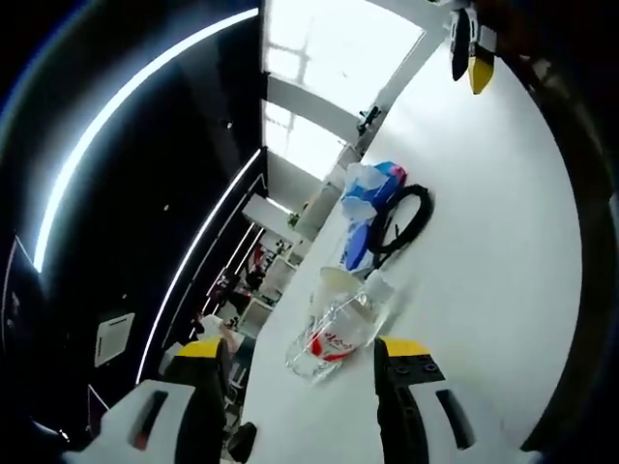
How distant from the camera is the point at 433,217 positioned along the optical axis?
0.231m

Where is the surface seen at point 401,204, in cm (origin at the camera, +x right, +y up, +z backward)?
(17.7, 7.3, -35.1)

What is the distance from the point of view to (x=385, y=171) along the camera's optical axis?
388 mm

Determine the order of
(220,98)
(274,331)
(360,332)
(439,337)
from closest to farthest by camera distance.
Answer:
(439,337), (360,332), (274,331), (220,98)

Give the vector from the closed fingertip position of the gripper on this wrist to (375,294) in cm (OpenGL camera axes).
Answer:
(7.1, 0.0, -6.8)

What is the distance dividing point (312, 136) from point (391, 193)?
3.223 meters

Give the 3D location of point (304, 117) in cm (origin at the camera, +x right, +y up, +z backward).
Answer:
(-5.3, 193.9, -271.6)

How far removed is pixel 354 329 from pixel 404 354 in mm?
131

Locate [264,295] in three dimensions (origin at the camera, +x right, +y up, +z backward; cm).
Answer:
(-52.5, -63.1, -239.6)

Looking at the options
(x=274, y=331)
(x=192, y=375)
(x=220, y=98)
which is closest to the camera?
(x=192, y=375)

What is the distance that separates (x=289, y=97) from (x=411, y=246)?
309.5 cm

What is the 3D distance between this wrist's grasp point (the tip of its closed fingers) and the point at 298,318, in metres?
0.485

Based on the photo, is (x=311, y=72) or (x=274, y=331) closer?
(x=274, y=331)

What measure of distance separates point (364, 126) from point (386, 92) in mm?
519

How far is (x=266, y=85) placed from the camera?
2.385 m

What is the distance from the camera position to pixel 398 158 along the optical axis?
523mm

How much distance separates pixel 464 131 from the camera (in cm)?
22.5

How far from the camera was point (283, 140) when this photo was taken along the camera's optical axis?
3.622 metres

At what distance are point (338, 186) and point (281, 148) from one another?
303.8 cm

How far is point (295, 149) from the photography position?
3723 millimetres

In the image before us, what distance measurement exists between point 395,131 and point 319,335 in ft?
3.072

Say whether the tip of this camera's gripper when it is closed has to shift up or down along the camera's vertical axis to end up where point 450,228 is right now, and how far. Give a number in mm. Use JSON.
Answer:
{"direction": "up", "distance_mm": 67}

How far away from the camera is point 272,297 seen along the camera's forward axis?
94.17 inches

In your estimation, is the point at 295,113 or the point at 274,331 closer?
the point at 274,331

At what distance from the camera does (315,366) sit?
0.223m

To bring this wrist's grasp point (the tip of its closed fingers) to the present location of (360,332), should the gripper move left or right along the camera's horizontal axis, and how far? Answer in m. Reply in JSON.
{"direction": "right", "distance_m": 0.061}

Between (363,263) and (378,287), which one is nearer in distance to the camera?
(378,287)
